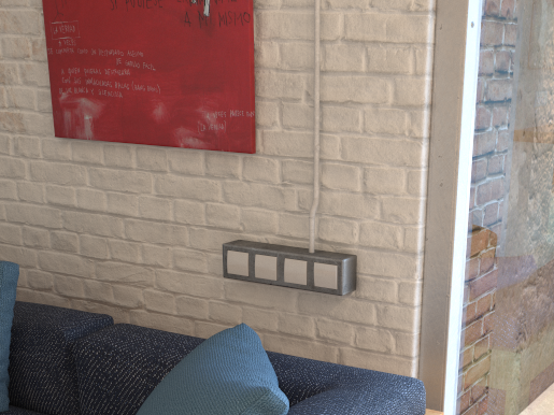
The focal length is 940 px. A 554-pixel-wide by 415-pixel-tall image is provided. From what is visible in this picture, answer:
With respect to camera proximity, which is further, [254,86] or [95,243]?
[95,243]

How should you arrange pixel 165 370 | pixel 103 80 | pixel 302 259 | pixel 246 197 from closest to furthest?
pixel 165 370, pixel 302 259, pixel 246 197, pixel 103 80

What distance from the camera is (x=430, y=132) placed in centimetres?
251

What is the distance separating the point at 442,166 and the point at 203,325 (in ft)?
3.07

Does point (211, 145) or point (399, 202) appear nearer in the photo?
point (399, 202)

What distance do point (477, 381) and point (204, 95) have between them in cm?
111

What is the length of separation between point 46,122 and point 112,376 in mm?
988

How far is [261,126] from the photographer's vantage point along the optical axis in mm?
2751

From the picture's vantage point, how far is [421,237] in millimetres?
2532

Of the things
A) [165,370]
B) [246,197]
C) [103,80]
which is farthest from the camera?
[103,80]

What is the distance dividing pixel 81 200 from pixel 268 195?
0.72m

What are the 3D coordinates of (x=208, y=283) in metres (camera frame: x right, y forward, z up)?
(-0.21, 2.93, -0.23)

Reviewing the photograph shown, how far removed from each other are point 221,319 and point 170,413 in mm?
890

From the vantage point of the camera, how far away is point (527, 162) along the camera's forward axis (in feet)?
8.00

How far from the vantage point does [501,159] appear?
8.13ft

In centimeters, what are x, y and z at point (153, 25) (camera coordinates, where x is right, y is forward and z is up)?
(-34, 287, 49)

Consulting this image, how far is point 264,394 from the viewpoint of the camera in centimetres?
192

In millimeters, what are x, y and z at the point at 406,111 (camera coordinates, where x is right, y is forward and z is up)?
(333, 2504, 241)

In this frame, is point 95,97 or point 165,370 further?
point 95,97

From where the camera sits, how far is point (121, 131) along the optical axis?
9.82ft

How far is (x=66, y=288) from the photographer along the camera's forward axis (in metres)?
3.27

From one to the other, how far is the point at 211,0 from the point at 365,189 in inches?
25.9

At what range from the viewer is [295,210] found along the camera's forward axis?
107 inches
